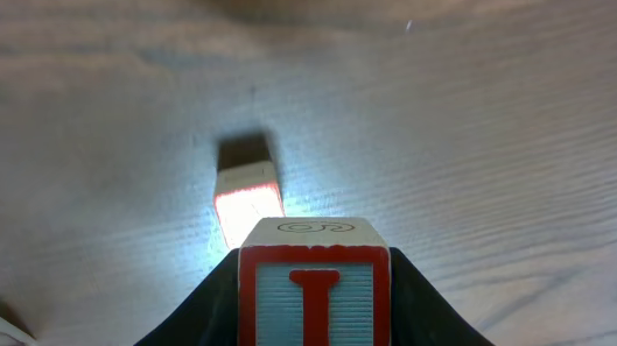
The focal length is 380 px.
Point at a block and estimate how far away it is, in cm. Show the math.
Position in the image: (314, 260)
Opposite edges: (239, 281), (390, 281)
Apparent size = 390 - 239 = 151 px
Real size ≈ 2.9 cm
Depth = focal length · real size / apparent size = 380 · 2.9 / 151 = 7.3 cm
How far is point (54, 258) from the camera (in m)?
0.194
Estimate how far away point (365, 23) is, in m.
0.187
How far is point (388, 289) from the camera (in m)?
0.073
